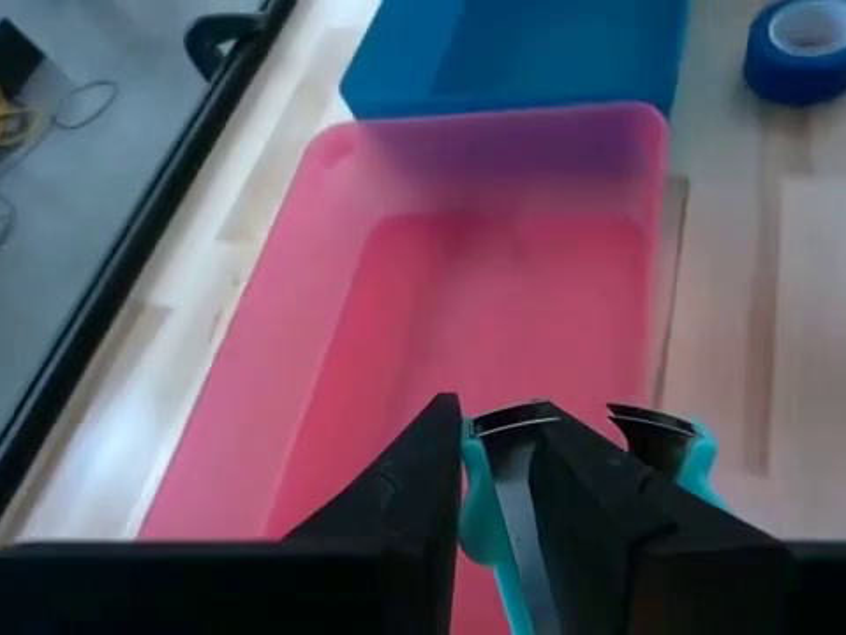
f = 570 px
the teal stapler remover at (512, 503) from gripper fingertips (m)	0.017
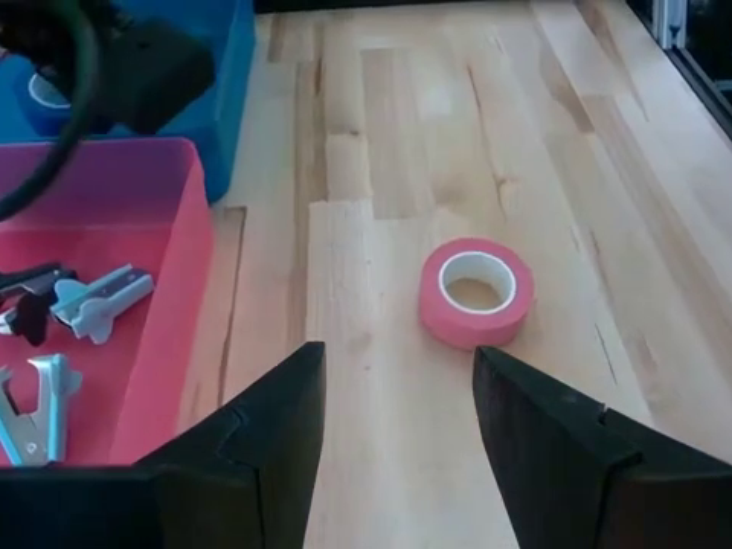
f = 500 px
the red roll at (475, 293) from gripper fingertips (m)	0.195
